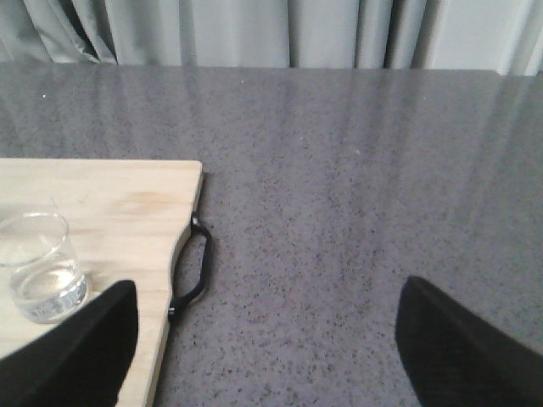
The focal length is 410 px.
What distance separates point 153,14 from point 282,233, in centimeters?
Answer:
49.1 cm.
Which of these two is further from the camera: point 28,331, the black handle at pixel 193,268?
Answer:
The black handle at pixel 193,268.
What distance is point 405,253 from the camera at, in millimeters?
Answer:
358 mm.
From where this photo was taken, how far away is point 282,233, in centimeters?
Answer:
37.7 cm.
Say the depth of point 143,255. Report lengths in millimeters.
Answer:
330 mm.
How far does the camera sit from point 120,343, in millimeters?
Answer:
102 mm.
